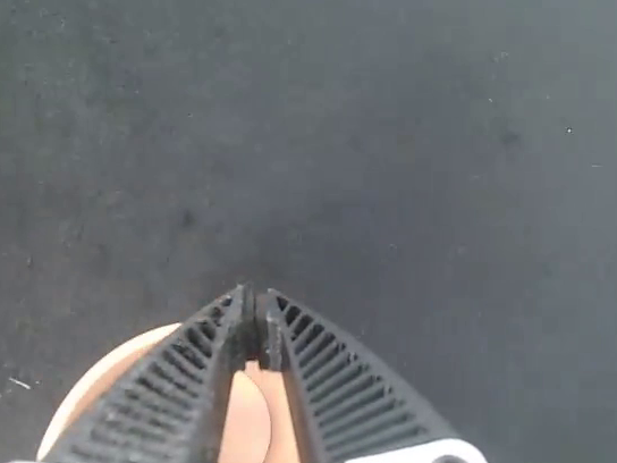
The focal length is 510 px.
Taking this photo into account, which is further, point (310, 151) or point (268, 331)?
point (310, 151)

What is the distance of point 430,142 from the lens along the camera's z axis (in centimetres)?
24.9

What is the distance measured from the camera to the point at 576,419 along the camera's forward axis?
0.787 ft

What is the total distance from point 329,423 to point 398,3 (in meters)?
0.225

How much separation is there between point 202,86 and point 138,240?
7.5 centimetres

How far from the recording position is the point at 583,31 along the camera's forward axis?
273mm

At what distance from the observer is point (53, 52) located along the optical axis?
22.5 centimetres

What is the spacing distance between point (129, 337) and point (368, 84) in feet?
0.516

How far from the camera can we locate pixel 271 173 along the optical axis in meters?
0.233

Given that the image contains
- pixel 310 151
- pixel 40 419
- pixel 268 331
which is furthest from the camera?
pixel 310 151

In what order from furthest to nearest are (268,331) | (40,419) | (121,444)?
(40,419) → (268,331) → (121,444)

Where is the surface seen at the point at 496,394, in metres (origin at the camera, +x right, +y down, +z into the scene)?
(0.085, 0.074, 0.235)

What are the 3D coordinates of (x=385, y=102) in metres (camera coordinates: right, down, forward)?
(0.037, -0.062, 0.248)

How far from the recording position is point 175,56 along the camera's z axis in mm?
234

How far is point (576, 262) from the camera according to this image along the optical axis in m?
0.252

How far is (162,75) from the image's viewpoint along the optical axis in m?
0.232

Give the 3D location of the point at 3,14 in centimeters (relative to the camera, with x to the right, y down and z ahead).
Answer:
(-13.3, -9.5, 22.5)

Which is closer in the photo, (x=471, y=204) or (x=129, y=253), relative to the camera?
(x=129, y=253)

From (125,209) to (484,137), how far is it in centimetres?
17.2

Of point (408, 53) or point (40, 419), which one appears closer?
point (40, 419)

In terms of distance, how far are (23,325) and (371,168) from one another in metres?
0.163

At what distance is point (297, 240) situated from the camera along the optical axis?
230 mm

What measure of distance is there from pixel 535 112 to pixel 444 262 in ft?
0.300
